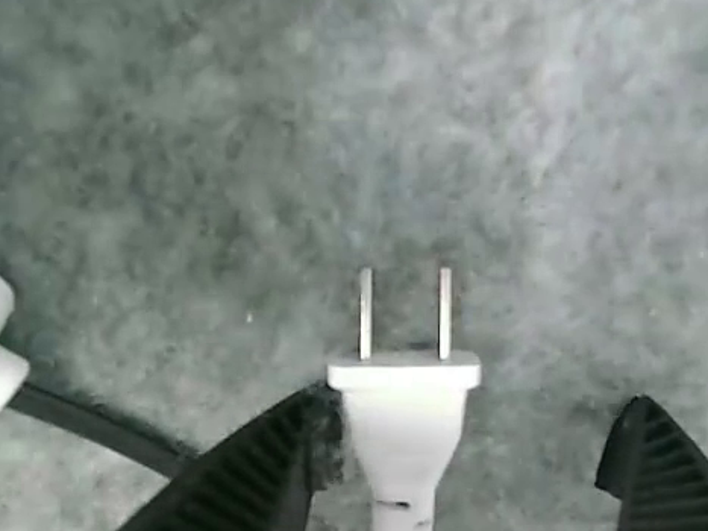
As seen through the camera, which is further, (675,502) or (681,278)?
(681,278)

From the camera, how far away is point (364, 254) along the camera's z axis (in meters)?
0.116

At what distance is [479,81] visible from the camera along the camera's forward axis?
108 mm

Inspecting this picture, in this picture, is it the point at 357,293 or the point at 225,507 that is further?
the point at 357,293

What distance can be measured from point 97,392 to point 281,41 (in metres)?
0.068

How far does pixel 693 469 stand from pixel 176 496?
7.3 centimetres

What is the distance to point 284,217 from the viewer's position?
0.374 ft

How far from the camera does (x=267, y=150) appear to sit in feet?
0.363

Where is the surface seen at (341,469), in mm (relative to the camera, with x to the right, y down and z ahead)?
(-2, 39, 130)

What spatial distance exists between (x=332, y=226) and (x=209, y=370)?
34mm

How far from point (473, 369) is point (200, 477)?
0.046 metres

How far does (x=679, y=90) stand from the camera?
10.9cm

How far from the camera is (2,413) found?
0.406 ft

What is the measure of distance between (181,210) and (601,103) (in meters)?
0.069

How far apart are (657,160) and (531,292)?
0.030m

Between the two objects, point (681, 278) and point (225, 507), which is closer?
point (225, 507)

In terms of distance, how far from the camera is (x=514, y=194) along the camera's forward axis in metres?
0.114

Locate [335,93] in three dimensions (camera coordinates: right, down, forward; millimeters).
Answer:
(-3, -27, 108)

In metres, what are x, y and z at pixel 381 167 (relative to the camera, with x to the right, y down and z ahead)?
(0.004, -0.016, 0.112)

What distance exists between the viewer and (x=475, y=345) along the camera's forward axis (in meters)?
0.122

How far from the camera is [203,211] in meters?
0.113
